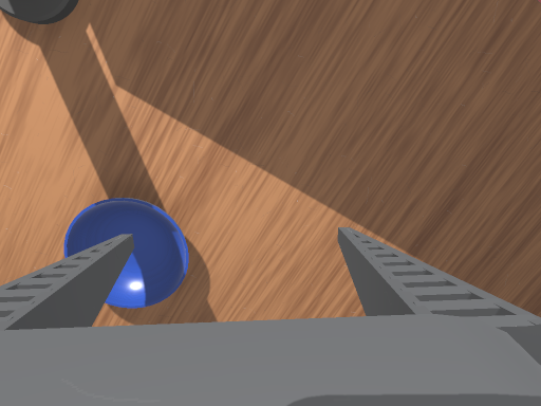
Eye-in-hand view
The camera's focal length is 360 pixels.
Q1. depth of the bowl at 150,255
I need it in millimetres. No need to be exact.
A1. 442 millimeters

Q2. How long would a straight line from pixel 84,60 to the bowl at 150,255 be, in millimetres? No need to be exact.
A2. 227 millimeters

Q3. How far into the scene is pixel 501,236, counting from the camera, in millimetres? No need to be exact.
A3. 466 millimeters

